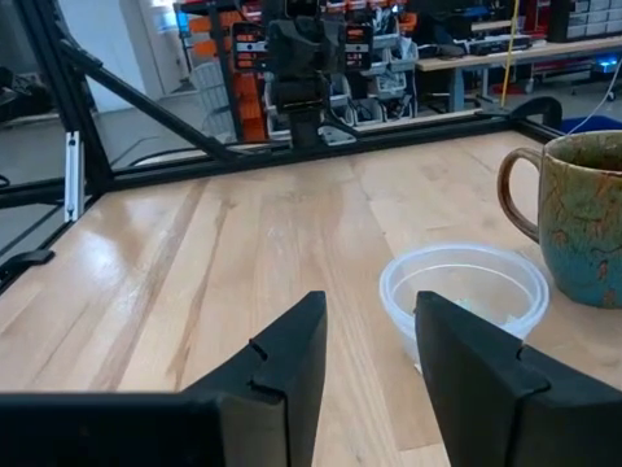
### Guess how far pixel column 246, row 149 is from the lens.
The camera is 79.3 centimetres from pixel column 246, row 149.

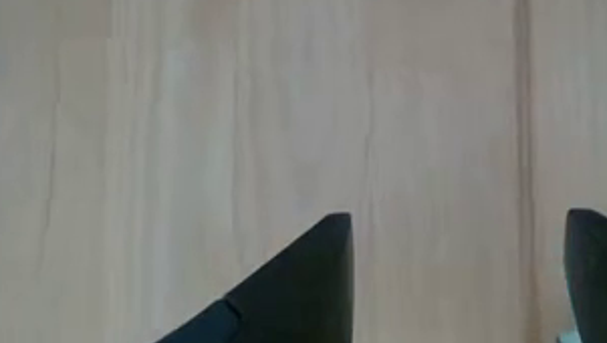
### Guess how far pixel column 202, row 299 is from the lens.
The camera is 22.9 centimetres from pixel column 202, row 299.

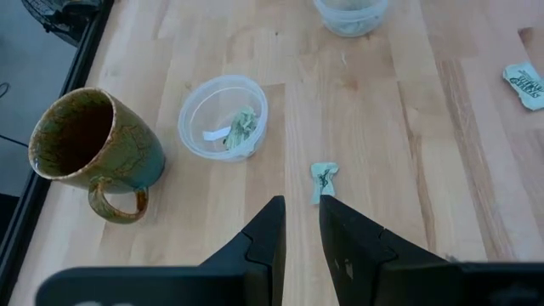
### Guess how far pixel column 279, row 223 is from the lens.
The camera is 8.0 centimetres from pixel column 279, row 223.

